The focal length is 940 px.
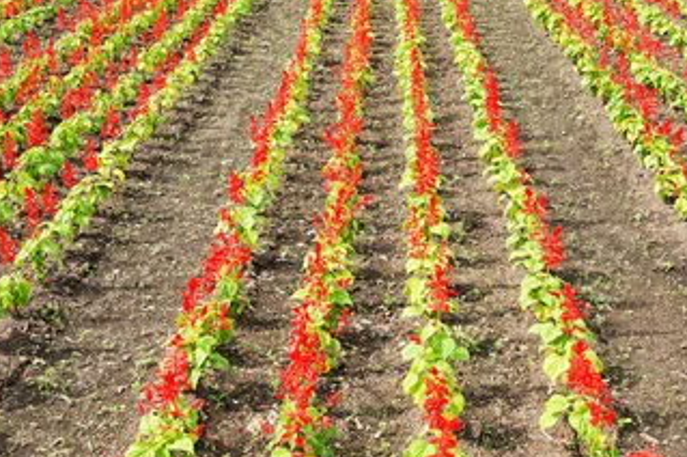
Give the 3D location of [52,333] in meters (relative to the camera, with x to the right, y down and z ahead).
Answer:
(-2.37, 0.85, 7.87)

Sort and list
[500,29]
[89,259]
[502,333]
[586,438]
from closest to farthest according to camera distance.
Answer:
[586,438] → [502,333] → [89,259] → [500,29]

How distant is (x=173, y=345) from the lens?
6.86 metres

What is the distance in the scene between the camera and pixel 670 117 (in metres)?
11.8

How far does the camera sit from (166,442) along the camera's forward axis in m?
5.71

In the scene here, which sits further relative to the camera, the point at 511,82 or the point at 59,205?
the point at 511,82

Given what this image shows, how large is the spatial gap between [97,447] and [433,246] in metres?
3.02

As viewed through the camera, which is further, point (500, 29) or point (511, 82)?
point (500, 29)

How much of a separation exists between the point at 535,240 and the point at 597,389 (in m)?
2.49

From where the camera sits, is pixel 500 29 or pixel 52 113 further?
pixel 500 29

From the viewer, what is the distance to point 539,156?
441 inches

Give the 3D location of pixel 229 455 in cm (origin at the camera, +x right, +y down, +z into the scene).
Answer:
(-75, 149, 634)

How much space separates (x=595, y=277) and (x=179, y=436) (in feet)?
13.9

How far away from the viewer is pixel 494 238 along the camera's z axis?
9.17m

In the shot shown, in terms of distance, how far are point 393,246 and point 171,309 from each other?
2.21 m

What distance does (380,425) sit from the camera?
6.56 m

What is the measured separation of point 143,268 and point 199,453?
116 inches

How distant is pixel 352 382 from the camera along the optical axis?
277 inches

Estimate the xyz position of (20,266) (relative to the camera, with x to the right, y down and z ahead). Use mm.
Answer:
(-2937, 336, 8745)

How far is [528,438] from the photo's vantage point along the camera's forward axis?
249 inches

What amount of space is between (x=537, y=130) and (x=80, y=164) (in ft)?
18.7

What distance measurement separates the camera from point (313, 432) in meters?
5.80

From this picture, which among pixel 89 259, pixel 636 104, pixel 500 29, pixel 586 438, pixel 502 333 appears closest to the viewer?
pixel 586 438
